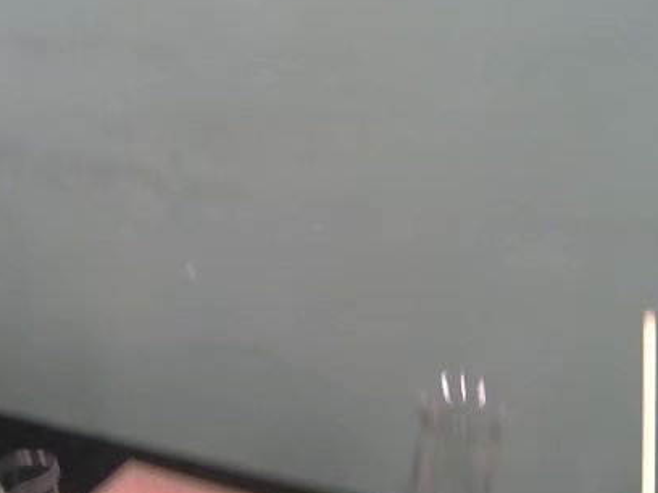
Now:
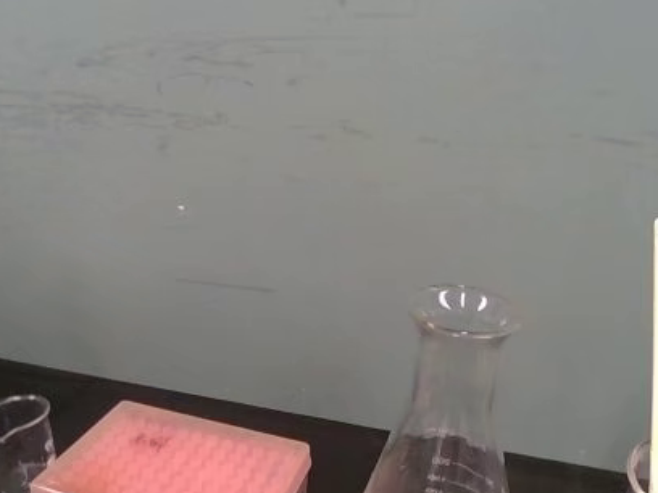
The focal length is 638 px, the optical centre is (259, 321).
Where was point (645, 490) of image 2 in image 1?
out of view
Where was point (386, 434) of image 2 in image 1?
out of view
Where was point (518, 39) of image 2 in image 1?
[518, 129]
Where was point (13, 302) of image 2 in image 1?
[20, 352]
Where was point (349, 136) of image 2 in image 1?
[356, 210]
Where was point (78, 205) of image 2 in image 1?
[90, 262]
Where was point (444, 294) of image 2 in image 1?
[445, 380]
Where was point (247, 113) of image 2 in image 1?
[259, 184]
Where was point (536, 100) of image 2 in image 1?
[535, 186]
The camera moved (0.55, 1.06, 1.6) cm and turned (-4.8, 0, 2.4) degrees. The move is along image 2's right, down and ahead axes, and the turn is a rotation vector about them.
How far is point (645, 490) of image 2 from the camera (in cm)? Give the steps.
In image 1: out of view, so can't triangulate
Estimated depth ≈ 25.3 cm
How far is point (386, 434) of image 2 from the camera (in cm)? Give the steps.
In image 1: out of view, so can't triangulate
Estimated depth ≈ 41.8 cm
